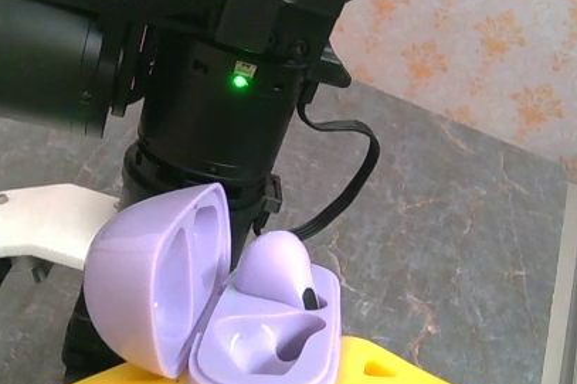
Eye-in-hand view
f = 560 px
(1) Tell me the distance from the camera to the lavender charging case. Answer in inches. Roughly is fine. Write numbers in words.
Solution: three inches
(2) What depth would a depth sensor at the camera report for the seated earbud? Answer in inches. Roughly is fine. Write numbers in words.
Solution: four inches
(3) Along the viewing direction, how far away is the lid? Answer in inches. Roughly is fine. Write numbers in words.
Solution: three inches
